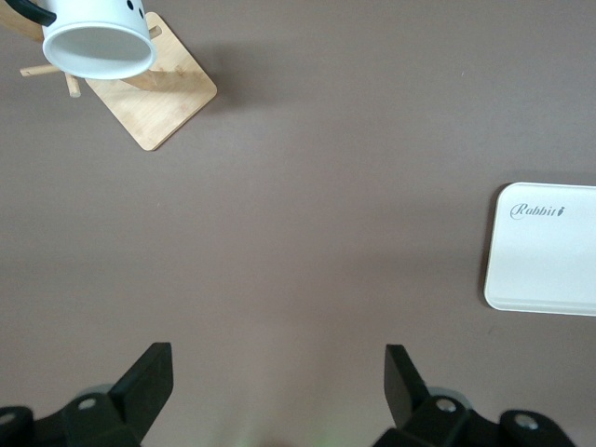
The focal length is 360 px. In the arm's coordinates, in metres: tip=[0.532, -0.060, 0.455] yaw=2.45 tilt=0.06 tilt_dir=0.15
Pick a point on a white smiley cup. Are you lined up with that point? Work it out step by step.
White smiley cup: pixel (96, 39)
Going straight down, the gripper lands at: (306, 228)
Gap right in the image ≈ -0.190 m
Gap up in the image ≈ 0.222 m
Image right, in the arm's axes = (cos(yaw), sin(yaw)) = (cos(2.45), sin(2.45)) = (-0.770, 0.638)
Image up, in the arm's axes = (-sin(yaw), cos(yaw)) = (-0.638, -0.770)
Move = gap right × image right + gap up × image up = -0.190 × (-0.770, 0.638) + 0.222 × (-0.638, -0.770) = (0.005, -0.292) m
New position = tip + move = (0.532, -0.060) + (0.005, -0.292) = (0.537, -0.352) m
Distance to move = √(0.005² + (-0.292)²) = 0.292 m
Lined up (within 0.02 m)? 0.292 ≥ 0.02, so no
